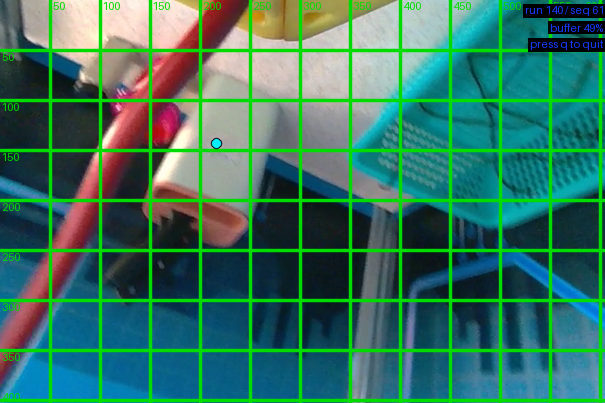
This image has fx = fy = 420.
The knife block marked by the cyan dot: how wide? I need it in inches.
5.0 inches
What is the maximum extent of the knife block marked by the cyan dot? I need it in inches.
8.3 inches
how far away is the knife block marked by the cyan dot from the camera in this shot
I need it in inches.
21.7 inches
